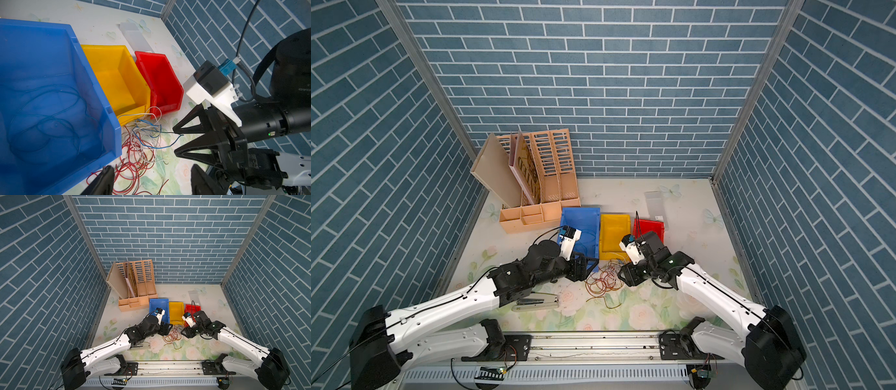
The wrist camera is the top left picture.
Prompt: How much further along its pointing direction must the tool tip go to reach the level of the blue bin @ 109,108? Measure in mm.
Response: 86 millimeters

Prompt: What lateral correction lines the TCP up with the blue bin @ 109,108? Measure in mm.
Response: 66 millimeters left

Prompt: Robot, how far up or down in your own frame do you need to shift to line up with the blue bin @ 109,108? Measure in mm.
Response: 6 millimeters up

